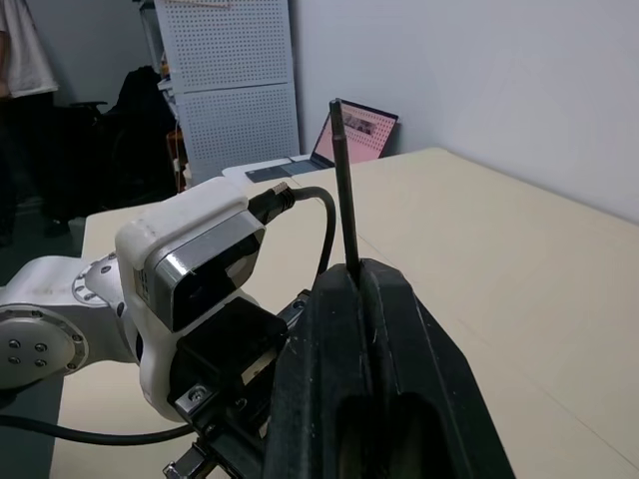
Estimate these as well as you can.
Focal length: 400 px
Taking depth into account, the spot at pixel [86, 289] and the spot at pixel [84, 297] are 0.6 centimetres apart.
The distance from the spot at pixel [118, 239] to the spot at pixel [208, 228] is 2.9 centimetres.
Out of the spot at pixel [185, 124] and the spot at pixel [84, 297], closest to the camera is the spot at pixel [84, 297].
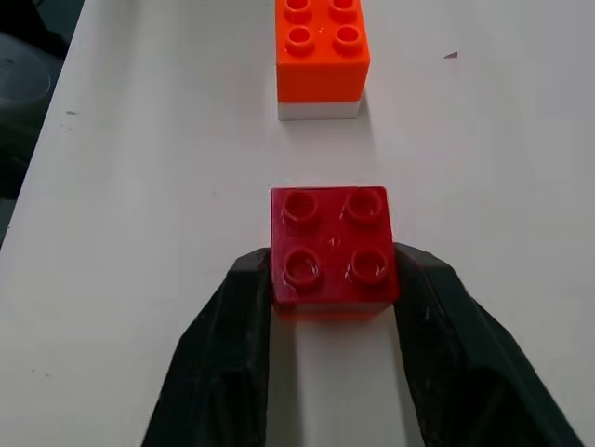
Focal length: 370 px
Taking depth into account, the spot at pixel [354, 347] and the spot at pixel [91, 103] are 13.6 centimetres apart.
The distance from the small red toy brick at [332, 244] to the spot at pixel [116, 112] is 10.9 centimetres.
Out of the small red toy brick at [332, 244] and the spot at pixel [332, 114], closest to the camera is the small red toy brick at [332, 244].
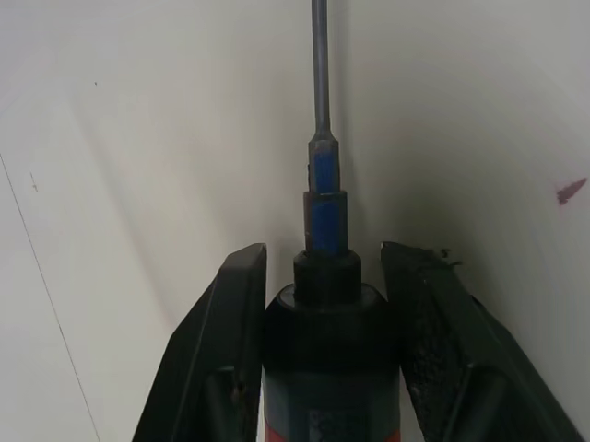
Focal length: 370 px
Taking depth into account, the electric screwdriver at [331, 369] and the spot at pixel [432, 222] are 4.5 centimetres apart.
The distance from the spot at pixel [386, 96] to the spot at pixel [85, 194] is 13.4 centimetres.
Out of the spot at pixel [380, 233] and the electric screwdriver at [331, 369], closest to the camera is the electric screwdriver at [331, 369].
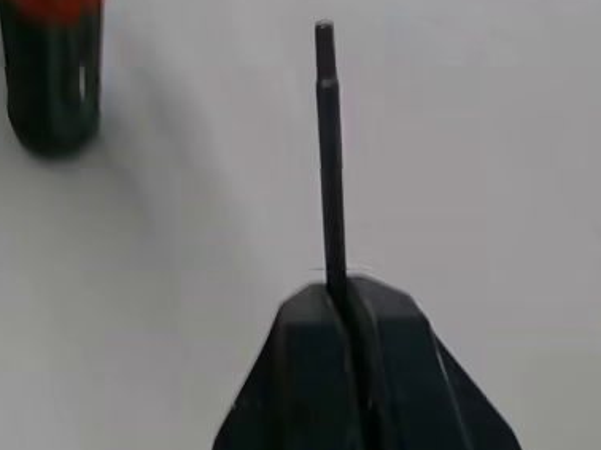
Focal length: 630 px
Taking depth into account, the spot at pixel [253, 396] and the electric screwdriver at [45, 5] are 16.2 centimetres apart.
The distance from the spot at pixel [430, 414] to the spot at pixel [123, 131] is 20.8 centimetres.
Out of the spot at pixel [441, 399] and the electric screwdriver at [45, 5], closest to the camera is the spot at pixel [441, 399].
